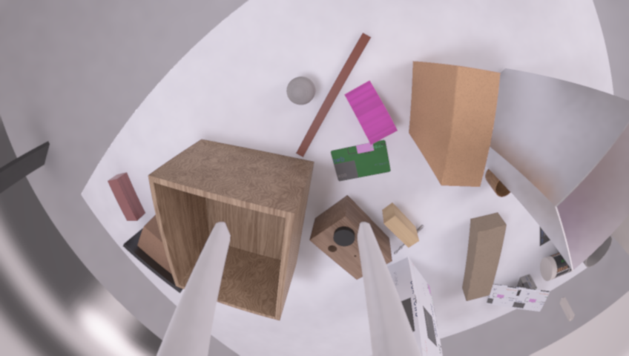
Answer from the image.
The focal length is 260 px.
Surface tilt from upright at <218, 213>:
90 deg
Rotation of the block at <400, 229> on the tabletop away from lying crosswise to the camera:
44 deg
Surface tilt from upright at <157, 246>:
90 deg
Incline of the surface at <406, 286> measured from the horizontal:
90 deg
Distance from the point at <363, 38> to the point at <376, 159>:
17.9 centimeters
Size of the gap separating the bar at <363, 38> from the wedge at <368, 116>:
0.7 centimeters
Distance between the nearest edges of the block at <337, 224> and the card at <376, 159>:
2.7 centimeters
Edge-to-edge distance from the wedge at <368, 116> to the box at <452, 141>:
2.3 centimeters
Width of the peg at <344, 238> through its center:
3.3 centimeters
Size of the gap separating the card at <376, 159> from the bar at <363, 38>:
3.3 centimeters
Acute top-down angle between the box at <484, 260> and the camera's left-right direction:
74 deg
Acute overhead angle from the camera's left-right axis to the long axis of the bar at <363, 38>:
63 deg
